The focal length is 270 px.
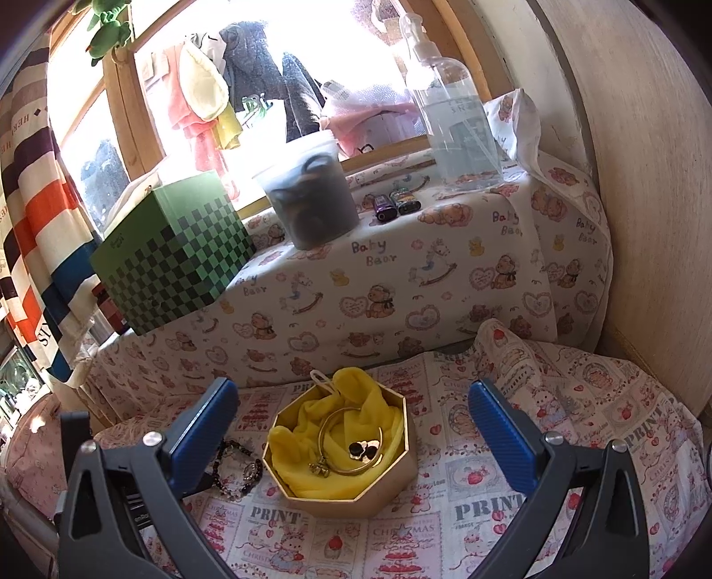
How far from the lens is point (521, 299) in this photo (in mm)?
246

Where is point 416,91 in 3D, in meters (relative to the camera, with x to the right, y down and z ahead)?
(0.063, -0.212, 0.210)

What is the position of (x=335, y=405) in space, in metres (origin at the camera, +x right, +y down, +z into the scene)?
(-0.017, 0.094, 0.233)

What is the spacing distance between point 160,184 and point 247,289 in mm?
153

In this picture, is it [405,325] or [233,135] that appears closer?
[405,325]

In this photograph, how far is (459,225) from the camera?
220mm

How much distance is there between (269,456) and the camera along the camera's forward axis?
0.191 m

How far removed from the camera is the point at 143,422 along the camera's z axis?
355mm

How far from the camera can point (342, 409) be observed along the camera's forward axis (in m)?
0.231

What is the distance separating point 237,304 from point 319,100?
0.533m

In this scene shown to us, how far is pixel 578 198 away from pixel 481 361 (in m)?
0.185

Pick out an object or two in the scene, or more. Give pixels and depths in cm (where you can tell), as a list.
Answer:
- grey tub (312,196): 23.8 cm
- octagonal gold box (356,495): 14.7 cm
- green checkered box (178,263): 22.6 cm
- bear-patterned cushion (445,267): 24.1 cm
- clear pump bottle (454,125)
- gold bangle (352,441)

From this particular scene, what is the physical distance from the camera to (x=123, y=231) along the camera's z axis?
204mm

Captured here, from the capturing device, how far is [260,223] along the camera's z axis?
34.2cm

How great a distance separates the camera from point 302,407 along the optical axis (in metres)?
0.237

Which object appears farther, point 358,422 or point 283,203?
point 283,203

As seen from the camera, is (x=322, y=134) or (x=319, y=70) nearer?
(x=322, y=134)

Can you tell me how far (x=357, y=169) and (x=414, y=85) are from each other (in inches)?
5.92
